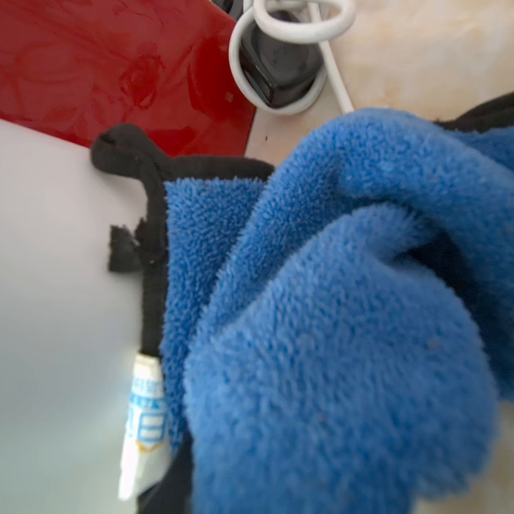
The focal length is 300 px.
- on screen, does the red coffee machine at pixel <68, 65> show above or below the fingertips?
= above
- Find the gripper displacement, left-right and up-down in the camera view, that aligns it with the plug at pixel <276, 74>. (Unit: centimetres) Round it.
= 1 right, then 9 up
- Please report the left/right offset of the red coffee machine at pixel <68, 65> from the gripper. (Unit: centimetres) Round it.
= 11 left
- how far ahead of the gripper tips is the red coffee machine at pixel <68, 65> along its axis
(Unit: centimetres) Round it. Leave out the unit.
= 12
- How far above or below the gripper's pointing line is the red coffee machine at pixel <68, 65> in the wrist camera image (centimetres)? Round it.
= 9 up
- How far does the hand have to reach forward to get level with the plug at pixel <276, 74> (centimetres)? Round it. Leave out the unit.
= 13
